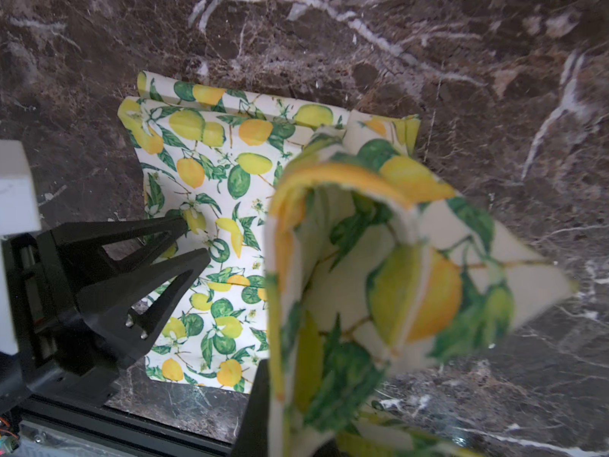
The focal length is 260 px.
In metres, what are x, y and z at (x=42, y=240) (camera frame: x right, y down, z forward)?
(-0.163, 0.007, 0.147)

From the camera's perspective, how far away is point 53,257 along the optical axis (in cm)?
14.1

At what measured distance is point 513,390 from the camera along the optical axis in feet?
0.750

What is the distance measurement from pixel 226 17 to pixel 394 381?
0.303 metres

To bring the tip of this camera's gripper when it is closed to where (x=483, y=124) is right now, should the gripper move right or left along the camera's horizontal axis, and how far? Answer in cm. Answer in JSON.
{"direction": "right", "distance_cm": 12.5}

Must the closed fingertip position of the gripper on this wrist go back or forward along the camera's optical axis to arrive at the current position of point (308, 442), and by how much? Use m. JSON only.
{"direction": "back", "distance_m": 0.035}

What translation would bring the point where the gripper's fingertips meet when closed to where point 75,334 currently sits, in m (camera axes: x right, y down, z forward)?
(-0.117, 0.004, 0.037)

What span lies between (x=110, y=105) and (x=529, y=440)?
17.47 inches

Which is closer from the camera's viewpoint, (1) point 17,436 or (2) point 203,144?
(2) point 203,144

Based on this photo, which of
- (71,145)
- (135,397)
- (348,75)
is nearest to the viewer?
(348,75)

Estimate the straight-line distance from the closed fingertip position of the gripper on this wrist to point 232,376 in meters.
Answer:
0.185

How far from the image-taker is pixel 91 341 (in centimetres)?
13.7

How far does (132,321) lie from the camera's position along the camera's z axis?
0.155m

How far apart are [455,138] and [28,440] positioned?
0.573 m

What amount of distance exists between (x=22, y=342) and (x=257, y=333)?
154mm

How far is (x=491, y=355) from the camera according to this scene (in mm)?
221

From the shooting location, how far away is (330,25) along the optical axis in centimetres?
16.7

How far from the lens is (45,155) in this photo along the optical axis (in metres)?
0.207

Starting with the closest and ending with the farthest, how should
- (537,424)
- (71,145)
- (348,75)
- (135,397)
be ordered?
(348,75), (71,145), (537,424), (135,397)

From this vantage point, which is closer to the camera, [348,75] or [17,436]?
[348,75]

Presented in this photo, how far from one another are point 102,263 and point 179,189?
0.239 feet

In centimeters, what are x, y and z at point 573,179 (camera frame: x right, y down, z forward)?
(17.6, -3.0, 18.1)

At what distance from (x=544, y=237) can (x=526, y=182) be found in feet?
0.131

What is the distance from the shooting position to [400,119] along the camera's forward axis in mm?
177

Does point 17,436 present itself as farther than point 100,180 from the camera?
Yes

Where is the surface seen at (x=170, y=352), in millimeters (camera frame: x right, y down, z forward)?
(-132, 115, 243)

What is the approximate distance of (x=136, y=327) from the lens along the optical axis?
0.522 ft
